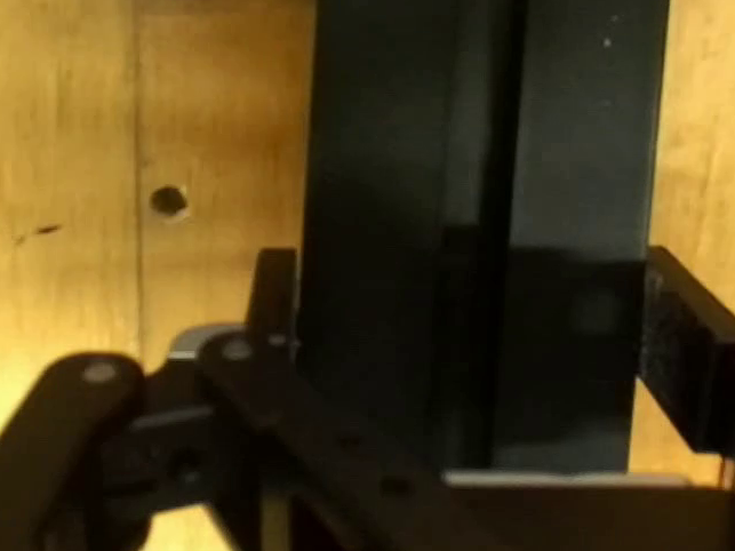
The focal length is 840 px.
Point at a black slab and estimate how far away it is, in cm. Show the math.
Location: (589, 46)
Opposite edges: (311, 139), (652, 161)
Size in pixels = √((652 - 311)² + (161 - 139)²) = 342 px
Real size ≈ 6.2 cm
Distance = focal length · real size / size in pixels = 840 · 6.2 / 342 = 15.2 cm
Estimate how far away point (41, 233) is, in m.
0.226
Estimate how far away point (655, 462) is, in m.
0.241
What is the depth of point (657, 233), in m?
0.224
